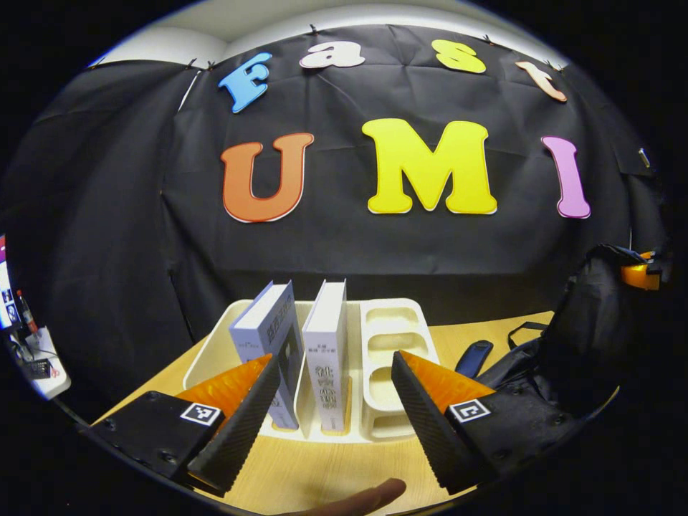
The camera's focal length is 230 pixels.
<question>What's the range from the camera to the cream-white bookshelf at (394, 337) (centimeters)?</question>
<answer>30.7 centimeters</answer>
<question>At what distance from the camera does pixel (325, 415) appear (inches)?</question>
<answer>9.4 inches</answer>
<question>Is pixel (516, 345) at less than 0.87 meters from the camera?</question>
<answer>yes</answer>
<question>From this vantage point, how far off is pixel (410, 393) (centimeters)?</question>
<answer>9.8 centimeters</answer>
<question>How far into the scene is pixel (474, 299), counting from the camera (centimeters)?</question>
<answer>54.9 centimeters</answer>
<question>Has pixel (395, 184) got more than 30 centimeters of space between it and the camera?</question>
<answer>yes</answer>
